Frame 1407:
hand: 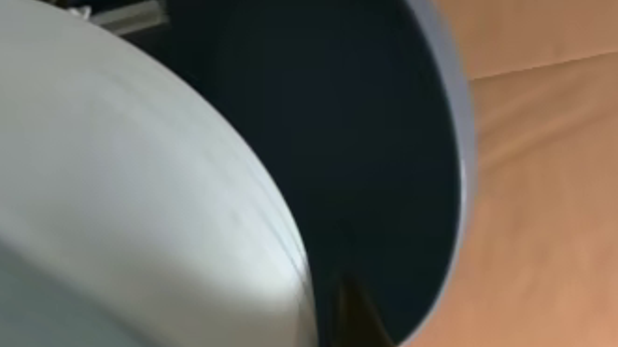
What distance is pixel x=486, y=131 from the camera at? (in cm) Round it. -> 58
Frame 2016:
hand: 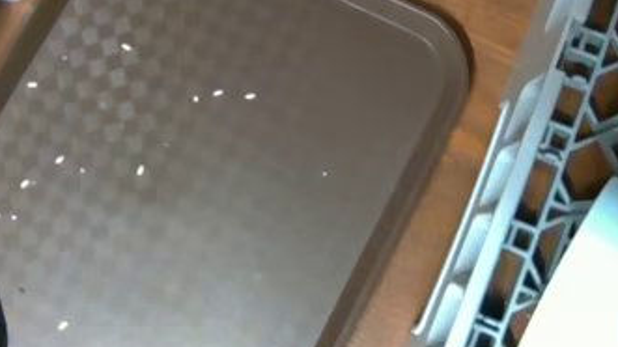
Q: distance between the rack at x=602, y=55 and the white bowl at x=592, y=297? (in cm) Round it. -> 19
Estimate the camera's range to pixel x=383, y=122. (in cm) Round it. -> 40
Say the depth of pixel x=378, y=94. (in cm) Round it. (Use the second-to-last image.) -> 21
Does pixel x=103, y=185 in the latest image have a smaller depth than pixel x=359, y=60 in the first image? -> No.
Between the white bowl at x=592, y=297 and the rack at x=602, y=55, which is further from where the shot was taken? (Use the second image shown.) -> rack
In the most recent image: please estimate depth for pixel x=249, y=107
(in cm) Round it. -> 41
